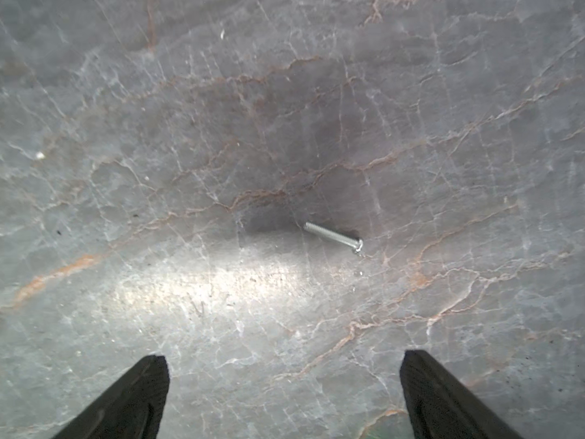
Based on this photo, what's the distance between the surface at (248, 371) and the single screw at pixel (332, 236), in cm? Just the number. 9.7
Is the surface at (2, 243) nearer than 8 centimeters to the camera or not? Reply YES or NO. NO.
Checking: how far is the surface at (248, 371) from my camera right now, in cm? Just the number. 17.1
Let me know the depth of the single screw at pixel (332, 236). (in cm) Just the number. 15.0
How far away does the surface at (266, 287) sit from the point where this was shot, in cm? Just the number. 15.9
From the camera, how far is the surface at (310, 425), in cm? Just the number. 18.2
